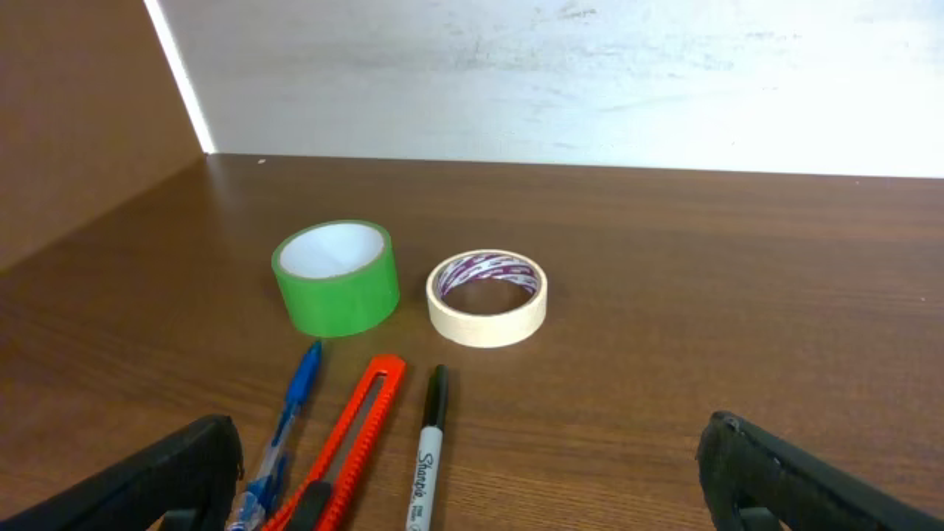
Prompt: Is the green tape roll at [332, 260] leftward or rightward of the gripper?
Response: Left.

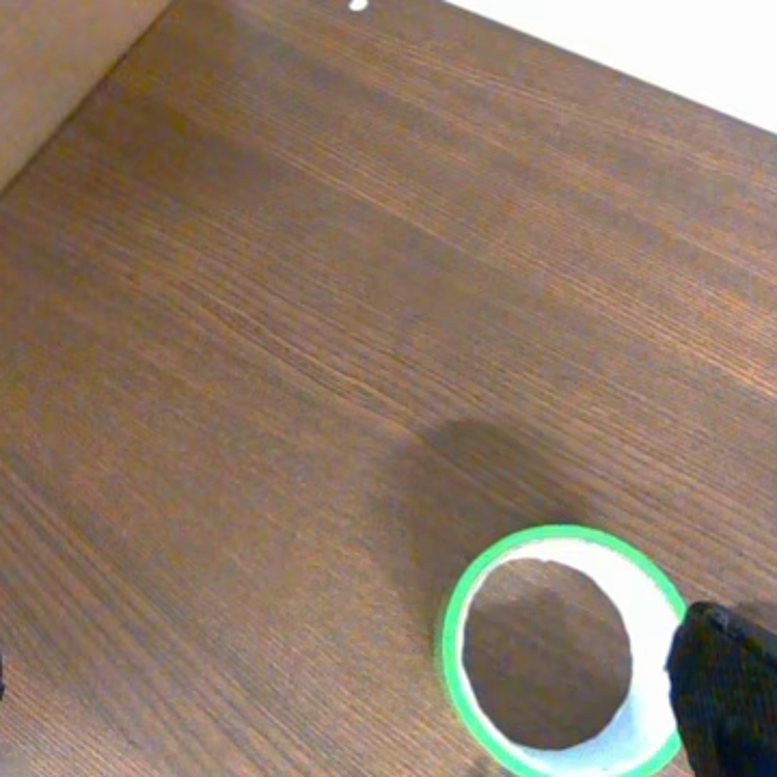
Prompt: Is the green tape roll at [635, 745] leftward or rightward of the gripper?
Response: Right.

